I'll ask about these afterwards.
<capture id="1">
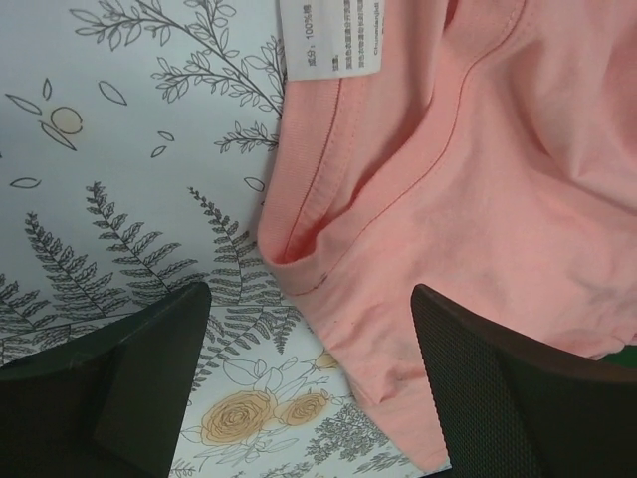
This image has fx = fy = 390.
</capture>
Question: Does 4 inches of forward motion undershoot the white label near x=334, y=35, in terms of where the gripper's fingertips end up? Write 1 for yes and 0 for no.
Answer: 0

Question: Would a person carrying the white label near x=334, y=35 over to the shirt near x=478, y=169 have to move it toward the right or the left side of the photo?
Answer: right

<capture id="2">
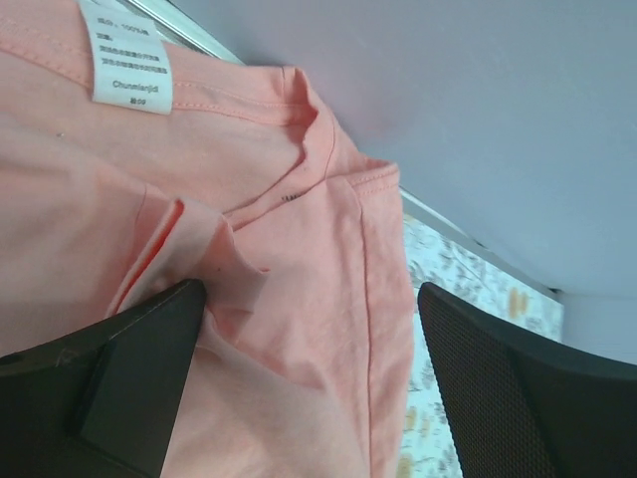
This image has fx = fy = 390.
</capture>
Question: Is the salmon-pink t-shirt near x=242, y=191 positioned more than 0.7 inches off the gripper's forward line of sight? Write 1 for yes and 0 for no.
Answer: 1

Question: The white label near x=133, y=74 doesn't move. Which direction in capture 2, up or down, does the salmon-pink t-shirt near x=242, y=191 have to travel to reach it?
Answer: up

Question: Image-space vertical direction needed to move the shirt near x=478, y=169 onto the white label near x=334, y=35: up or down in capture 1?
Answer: up

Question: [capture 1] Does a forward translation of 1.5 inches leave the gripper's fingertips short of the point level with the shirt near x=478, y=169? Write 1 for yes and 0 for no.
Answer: 1

